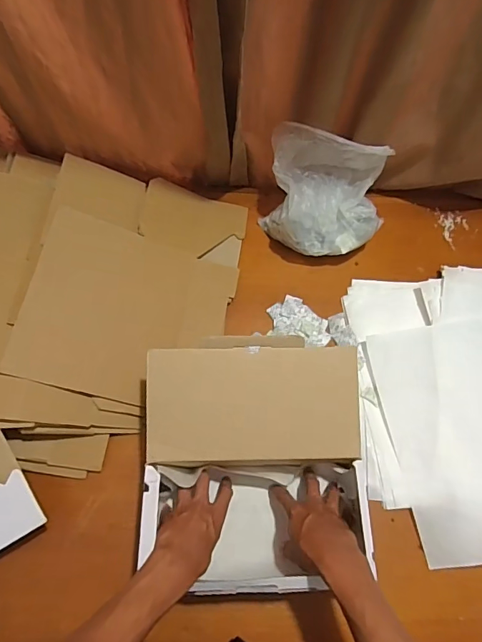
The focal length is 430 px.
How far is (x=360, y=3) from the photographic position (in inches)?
20.15

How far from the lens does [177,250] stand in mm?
760

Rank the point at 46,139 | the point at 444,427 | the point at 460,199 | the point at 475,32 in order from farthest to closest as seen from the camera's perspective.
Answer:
the point at 460,199, the point at 46,139, the point at 444,427, the point at 475,32

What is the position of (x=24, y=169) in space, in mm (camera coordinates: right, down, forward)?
(-355, -249, 711)

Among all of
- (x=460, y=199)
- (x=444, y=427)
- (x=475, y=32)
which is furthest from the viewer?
(x=460, y=199)

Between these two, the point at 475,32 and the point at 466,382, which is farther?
the point at 466,382

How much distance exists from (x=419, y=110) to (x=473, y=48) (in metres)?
0.136

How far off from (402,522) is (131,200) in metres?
0.666

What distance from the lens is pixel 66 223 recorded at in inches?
26.85

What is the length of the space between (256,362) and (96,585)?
388 millimetres

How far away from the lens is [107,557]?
0.622 m

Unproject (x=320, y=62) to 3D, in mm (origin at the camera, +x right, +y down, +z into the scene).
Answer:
(110, -359, 602)

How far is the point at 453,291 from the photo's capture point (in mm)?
734

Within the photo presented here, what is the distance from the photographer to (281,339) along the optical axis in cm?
58.6

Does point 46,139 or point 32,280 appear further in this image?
point 46,139

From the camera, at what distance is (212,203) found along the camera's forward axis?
814 millimetres

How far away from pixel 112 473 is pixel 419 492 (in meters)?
0.452

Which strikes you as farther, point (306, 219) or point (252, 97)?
point (306, 219)

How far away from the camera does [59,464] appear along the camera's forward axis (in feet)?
2.092

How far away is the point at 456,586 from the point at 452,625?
0.159ft

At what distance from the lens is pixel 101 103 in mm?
636

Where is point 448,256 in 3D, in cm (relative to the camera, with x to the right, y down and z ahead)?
(38.5, -12.0, 80.3)

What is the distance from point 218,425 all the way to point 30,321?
1.012 feet
